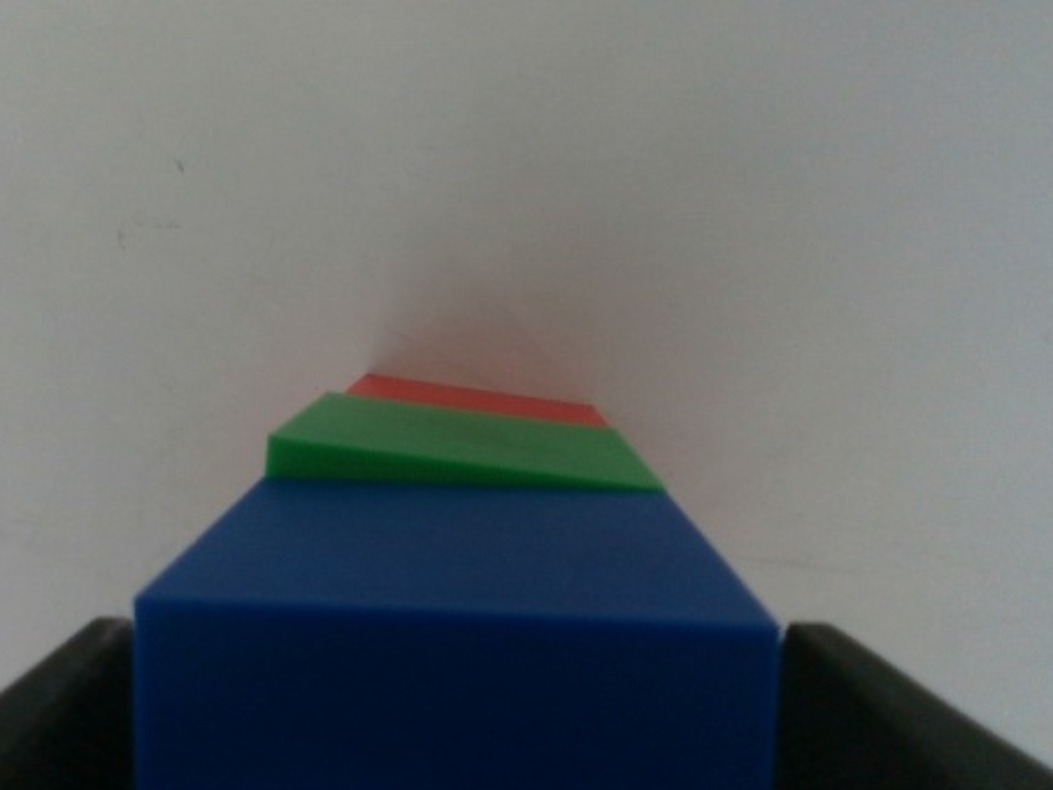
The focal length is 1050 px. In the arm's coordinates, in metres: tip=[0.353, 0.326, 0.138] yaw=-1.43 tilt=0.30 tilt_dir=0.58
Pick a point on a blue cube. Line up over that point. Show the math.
Blue cube: at (452, 674)
Going straight down, the gripper lands at: (454, 696)
Gap right in the picture ≈ 0.002 m
Gap up in the picture ≈ 0.011 m
Picture right, in the arm's axes = (cos(yaw), sin(yaw)) = (cos(-1.43), sin(-1.43)) = (0.140, -0.990)
Picture up, in the arm's axes = (-sin(yaw), cos(yaw)) = (0.990, 0.140)
Move = gap right × picture right + gap up × picture up = 0.002 × (0.140, -0.990) + 0.011 × (0.990, 0.140) = (0.011, 0.000) m
Goal = tip + move = (0.353, 0.326) + (0.011, 0.000) = (0.364, 0.326) m
Length of the move = √(0.011² + 0.000²) = 0.011 m
Already lined up (within 0.02 m)? 0.011 < 0.02, so yes
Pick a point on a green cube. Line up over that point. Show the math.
Green cube: at (463, 447)
Going straight down, the gripper lands at: (454, 696)
Gap right in the picture ≈ -0.003 m
Gap up in the picture ≈ 0.023 m
Picture right, in the arm's axes = (cos(yaw), sin(yaw)) = (cos(-1.43), sin(-1.43)) = (0.140, -0.990)
Picture up, in the arm's axes = (-sin(yaw), cos(yaw)) = (0.990, 0.140)
Move = gap right × picture right + gap up × picture up = -0.003 × (0.140, -0.990) + 0.023 × (0.990, 0.140) = (0.022, 0.006) m
Goal = tip + move = (0.353, 0.326) + (0.022, 0.006) = (0.375, 0.332) m
Length of the move = √(0.022² + 0.006²) = 0.023 m
Already lined up (within 0.02 m)? 0.023 ≥ 0.02, so no
